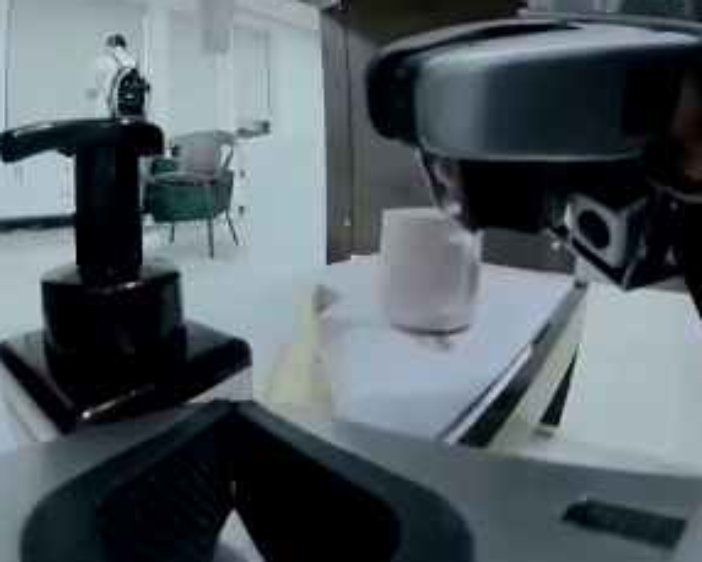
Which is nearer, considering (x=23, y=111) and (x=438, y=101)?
(x=438, y=101)

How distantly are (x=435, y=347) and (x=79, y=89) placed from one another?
415.9 centimetres

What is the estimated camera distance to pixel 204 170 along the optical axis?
1862 mm

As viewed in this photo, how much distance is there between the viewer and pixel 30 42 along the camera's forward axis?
7.214ft

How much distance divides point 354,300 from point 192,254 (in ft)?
5.110

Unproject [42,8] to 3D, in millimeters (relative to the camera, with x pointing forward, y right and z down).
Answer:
(2180, -2851, -2715)

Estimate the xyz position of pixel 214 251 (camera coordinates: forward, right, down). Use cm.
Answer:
(178.5, -67.6, -14.1)

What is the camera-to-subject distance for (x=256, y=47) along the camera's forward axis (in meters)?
4.273

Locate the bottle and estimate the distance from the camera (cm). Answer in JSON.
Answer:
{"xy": [106, 295], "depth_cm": 7.8}

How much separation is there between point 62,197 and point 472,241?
3.340m

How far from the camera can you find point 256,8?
3908 millimetres

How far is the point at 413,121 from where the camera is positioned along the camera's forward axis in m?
0.092

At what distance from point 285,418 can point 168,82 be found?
4.486 meters

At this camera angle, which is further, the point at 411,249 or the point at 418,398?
the point at 411,249

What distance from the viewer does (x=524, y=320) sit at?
1.163ft

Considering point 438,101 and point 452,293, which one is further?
point 452,293

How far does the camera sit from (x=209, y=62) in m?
3.808

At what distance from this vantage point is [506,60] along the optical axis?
0.258 ft
